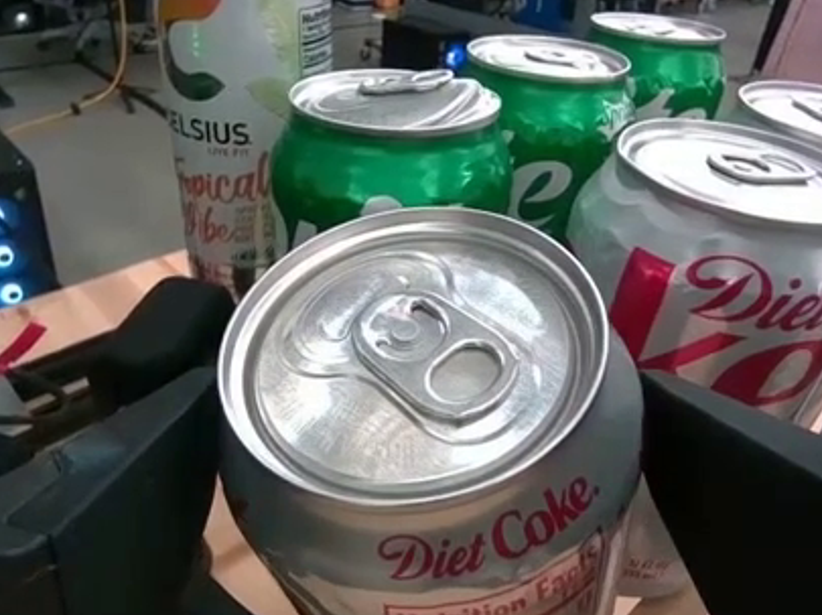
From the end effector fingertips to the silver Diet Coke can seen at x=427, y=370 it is 0.021 metres.
